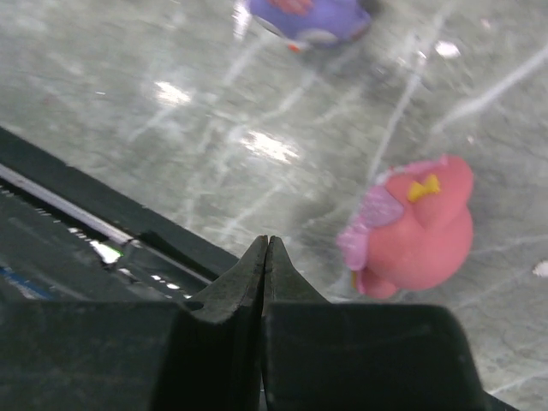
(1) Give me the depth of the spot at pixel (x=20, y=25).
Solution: 18 cm
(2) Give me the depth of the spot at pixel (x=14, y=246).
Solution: 23 cm
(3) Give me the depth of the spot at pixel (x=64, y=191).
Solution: 21 cm
